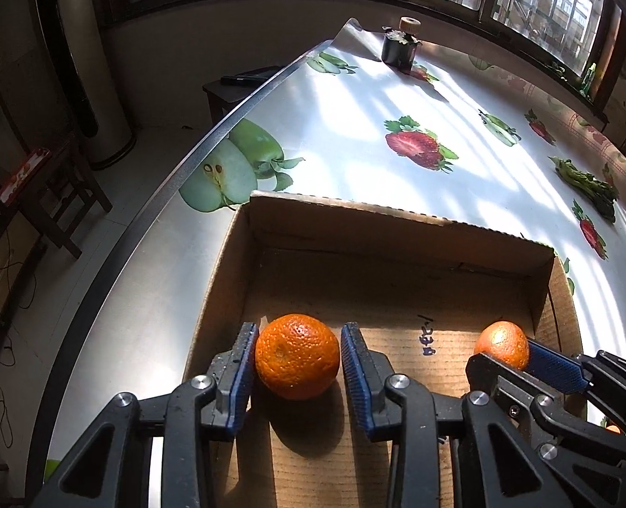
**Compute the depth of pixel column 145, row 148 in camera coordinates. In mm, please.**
1357 millimetres

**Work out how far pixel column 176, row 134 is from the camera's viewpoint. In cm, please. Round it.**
143 centimetres

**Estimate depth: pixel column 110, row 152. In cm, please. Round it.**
123 centimetres

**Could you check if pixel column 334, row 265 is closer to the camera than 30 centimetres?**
yes

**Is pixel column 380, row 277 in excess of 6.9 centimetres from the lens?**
yes

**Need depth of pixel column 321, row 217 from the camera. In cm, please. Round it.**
13 centimetres

